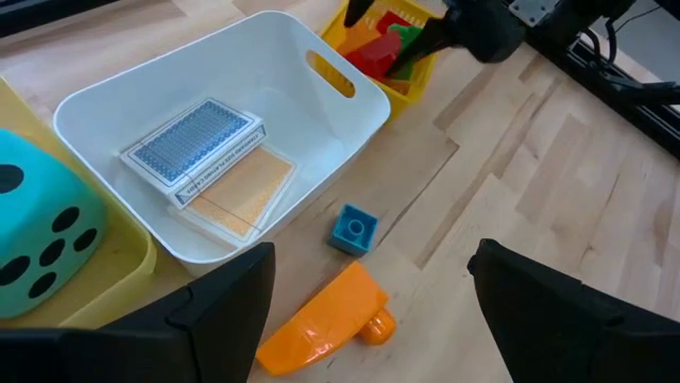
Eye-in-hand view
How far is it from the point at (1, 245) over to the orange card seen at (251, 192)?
14.3 cm
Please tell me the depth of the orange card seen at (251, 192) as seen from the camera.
26.9 cm
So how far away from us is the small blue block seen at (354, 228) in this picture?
28.8 cm
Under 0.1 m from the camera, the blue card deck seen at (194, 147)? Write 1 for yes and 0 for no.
0
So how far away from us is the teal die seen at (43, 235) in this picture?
18.1 cm
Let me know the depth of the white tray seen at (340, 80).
31.4 cm
